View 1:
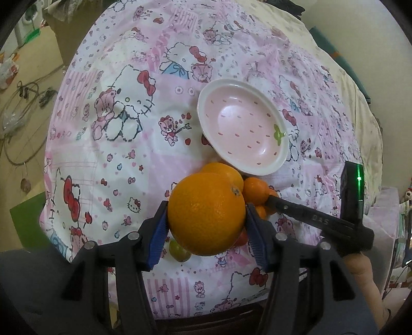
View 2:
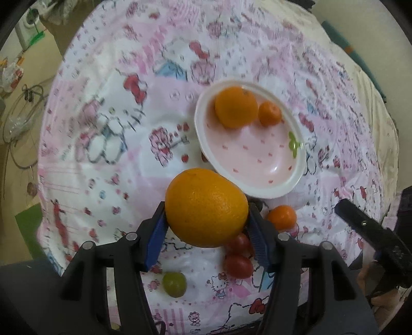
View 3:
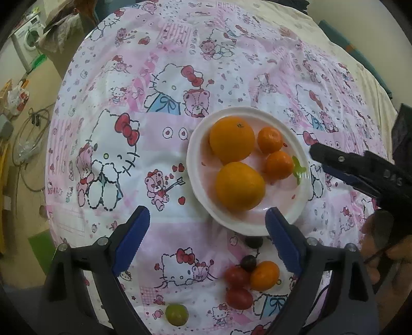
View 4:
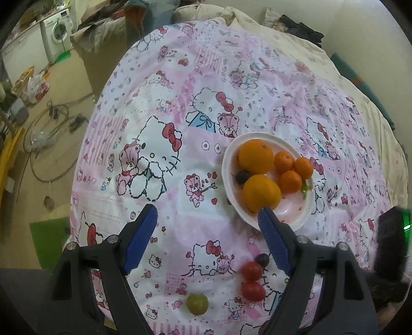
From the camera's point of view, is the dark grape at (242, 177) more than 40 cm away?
No.
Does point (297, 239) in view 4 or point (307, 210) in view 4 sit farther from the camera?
point (307, 210) in view 4
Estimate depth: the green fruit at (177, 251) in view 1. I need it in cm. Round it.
16
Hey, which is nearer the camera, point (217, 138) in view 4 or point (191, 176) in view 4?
point (191, 176) in view 4
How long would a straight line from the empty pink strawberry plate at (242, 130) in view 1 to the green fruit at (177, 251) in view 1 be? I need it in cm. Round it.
23
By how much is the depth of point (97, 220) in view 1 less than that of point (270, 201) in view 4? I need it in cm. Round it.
7
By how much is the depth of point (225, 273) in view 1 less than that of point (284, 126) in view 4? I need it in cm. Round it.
16
